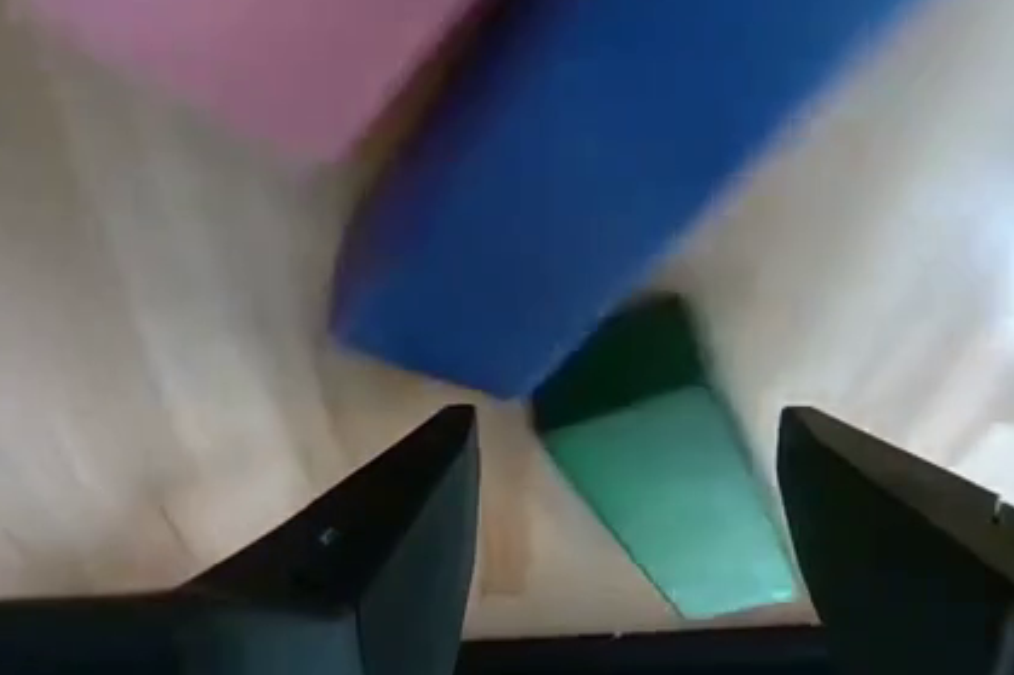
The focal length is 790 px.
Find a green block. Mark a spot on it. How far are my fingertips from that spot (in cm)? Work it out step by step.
Where the fingertips would meet: pixel (654, 436), depth ~ 10.9 cm
Green block: pixel (632, 414), depth ~ 10.3 cm
Forward = object depth - fingertip depth = 10.3 - 10.9 = -0.6 cm
Right of the fingertips ~ -0.3 cm
Down from the fingertips ~ -0.4 cm
Distance = sqrt(forward**2 + right**2 + down**2) = sqrt((-0.6)**2 + (-0.3)**2 + (-0.4)**2) = 0.8 cm
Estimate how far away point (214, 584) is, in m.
0.061
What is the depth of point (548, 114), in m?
0.069
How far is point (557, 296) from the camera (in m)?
0.085
